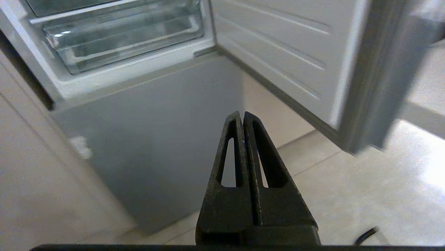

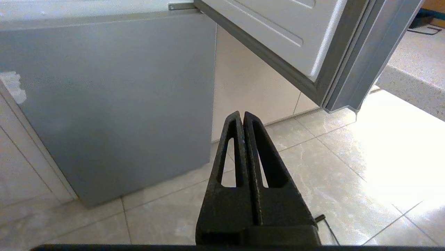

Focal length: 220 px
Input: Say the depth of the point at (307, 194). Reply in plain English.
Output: The camera sees the point at (307, 194) at a depth of 116.9 centimeters.
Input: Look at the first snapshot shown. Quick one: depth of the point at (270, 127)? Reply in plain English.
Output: From where the picture was taken, the point at (270, 127) is about 125.3 centimeters away.
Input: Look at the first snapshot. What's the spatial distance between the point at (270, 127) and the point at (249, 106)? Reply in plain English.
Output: In the real scene, the point at (270, 127) and the point at (249, 106) are separated by 24.4 centimeters, point to point.
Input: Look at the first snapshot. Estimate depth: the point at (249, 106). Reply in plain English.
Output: The point at (249, 106) sits 107.9 centimeters from the camera.
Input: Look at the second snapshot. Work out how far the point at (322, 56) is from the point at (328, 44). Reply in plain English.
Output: The straight-line distance between the point at (322, 56) and the point at (328, 44) is 1.9 centimeters.
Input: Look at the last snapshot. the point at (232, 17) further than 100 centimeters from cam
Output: nope
